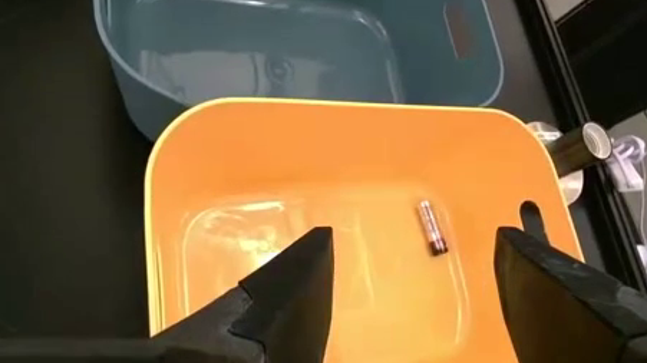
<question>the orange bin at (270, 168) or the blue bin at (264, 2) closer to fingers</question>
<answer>the orange bin</answer>
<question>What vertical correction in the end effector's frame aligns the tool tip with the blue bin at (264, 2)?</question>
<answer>4.9 cm up</answer>
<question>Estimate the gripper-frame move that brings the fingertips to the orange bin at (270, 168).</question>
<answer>8.0 cm left, then 6.7 cm down, then 22.9 cm forward</answer>
